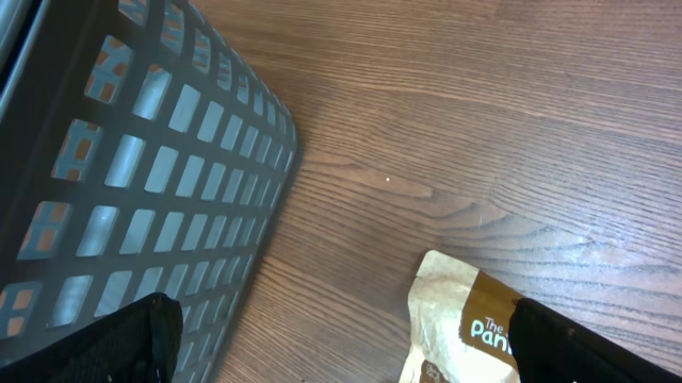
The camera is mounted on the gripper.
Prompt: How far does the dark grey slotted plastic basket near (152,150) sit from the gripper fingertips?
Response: The separation between the fingertips and the dark grey slotted plastic basket near (152,150) measures 5.4 in.

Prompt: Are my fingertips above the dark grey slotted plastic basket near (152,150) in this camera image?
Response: No.

